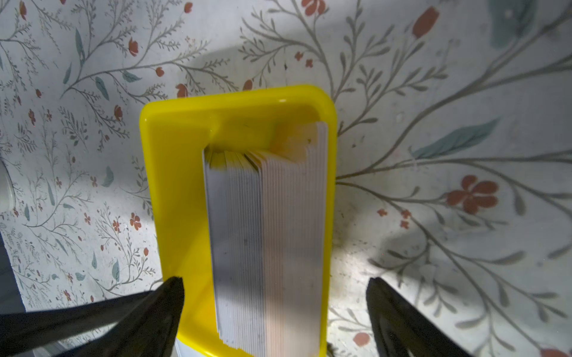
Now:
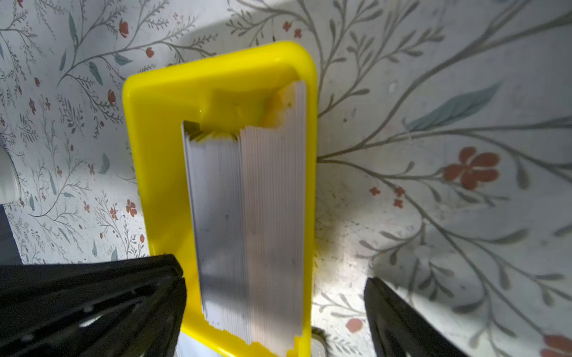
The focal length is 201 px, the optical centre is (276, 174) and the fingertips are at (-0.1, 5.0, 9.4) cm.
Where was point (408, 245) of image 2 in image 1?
[413, 263]
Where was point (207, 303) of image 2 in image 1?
[222, 323]
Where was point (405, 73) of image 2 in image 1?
[411, 105]
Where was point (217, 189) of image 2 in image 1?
[237, 215]
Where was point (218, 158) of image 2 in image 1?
[239, 186]
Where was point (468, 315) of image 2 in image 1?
[471, 330]
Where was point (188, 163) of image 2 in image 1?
[207, 189]
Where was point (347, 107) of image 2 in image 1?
[356, 134]
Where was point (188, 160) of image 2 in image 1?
[207, 186]
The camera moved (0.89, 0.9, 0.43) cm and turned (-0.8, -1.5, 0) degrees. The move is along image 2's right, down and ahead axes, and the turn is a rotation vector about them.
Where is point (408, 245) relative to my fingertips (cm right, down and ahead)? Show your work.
Same point in image 1: (413, 263)
Lens distortion: small, but non-square pixels can throw off triangulation
Depth ≈ 9.2 cm
Right of the camera ≈ 6.1 cm
Down from the camera ≈ 3.1 cm
Offset = (right, down, depth) − fingertips = (6.1, 3.1, 9.2) − (-0.1, 5.0, 9.4) = (6.2, -1.9, -0.2) cm
Between the fingers? no
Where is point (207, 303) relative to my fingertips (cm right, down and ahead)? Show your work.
Same point in image 1: (222, 323)
Lens distortion: small
Without the rotation = (222, 323) rotated by (0.8, 1.5, 0) degrees = (228, 318)
Parallax in x = 228 − 207 = 21 px
Pixels from centre = 228 − 276 = -48 px
Depth = (focal length × move right − pixels from centre × move ahead) / parallax = (201 × 0.89 − (-48) × 0.43) / 21 = (178.89 − (-20.64)) / 21 = 199.53 / 21 = 9.5 cm
Right of the camera ≈ -3.2 cm
Down from the camera ≈ 5.8 cm
Offset = (right, down, depth) − fingertips = (-3.2, 5.8, 9.5) − (-0.1, 5.0, 9.4) = (-3.1, 0.8, 0.1) cm
Between the fingers? maybe
